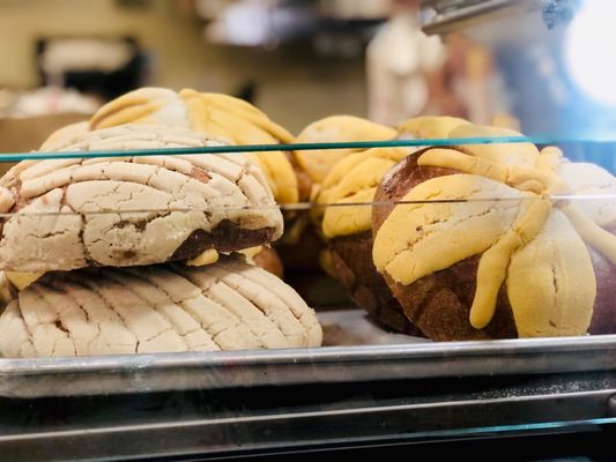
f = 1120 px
1. how much farther is pixel (x=56, y=30) compared to pixel (x=314, y=355)
[a] 15.1 centimetres
[b] 3.3 centimetres
[c] 7.0 centimetres
[a] 15.1 centimetres
2. Work out which of pixel (x=39, y=76) and pixel (x=553, y=370) is closer to the camera.
[a] pixel (x=553, y=370)
[b] pixel (x=39, y=76)
[a] pixel (x=553, y=370)
3. Has the bakery pastry @ (x=213, y=123) got more than 24 centimetres of space between it and the camera?
[a] Yes
[b] No
[a] Yes
4. What's the distance from my viewpoint to the yellow-topped concha @ (x=358, y=218)?
[a] 19.3 centimetres
[b] 32.9 centimetres
[c] 56.1 centimetres
[d] 11.3 centimetres
[c] 56.1 centimetres
5. Between the yellow-topped concha @ (x=358, y=218) and the bakery pastry @ (x=213, y=123), what's the distance?
[a] 8.8 centimetres
[b] 14.5 centimetres
[a] 8.8 centimetres
6. How far apart are pixel (x=314, y=355) and pixel (x=56, y=30) in real space, point to point?
[a] 17.2 centimetres
[b] 27.0 centimetres
[b] 27.0 centimetres
